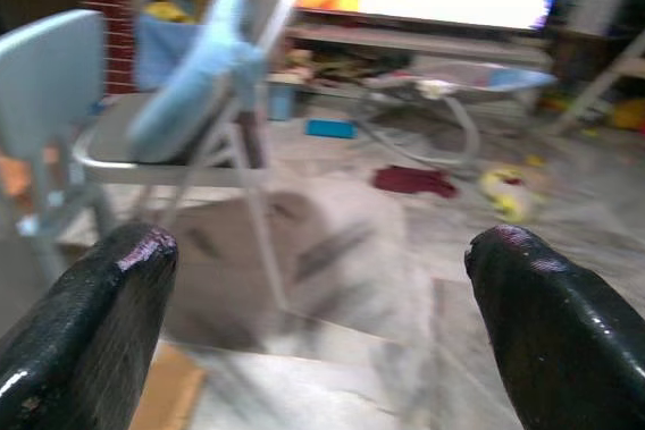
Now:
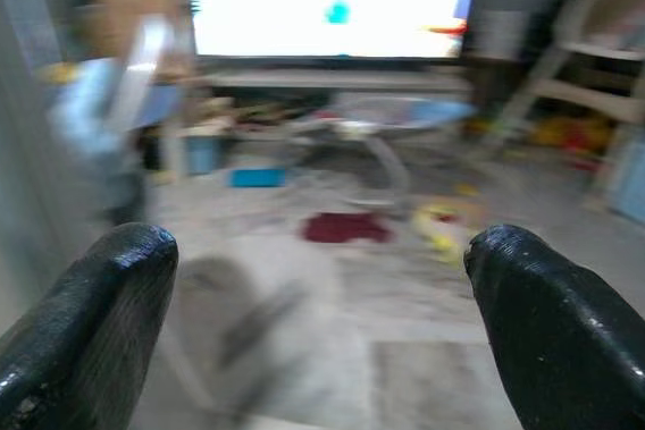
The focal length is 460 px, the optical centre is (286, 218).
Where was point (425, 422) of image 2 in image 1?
[477, 347]
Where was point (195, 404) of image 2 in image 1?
[274, 306]
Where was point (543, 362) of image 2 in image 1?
on the gripper
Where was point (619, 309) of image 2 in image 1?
on the gripper
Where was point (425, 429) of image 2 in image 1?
[476, 352]
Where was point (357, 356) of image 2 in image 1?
[418, 288]
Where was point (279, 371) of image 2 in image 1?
[348, 290]
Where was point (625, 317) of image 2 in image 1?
on the gripper
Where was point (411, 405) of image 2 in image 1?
[465, 332]
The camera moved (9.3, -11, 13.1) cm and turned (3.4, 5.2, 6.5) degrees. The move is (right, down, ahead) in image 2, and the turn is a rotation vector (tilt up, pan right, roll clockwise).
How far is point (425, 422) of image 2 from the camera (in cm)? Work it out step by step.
Match in image 1: (477, 347)
Lens distortion: small
With the camera's turn undone = (477, 347) rotated by (-3.4, -5.2, -6.5) degrees = (447, 352)
Shift in y = 352 - 422 = -70 px
Pixels from centre = 352 - 218 = 134 px
Depth = (focal length * move down - pixels from centre * move ahead) / shift = (460 * (-11) - 134 * 13.1) / (-70) = (-5060 - 1755.4) / (-70) = -6815.4 / (-70) = 97.4 cm
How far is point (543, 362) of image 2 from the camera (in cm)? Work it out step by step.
Match in image 1: it moves with the camera, so can't triangulate
Depth by eye: about 7.3 cm
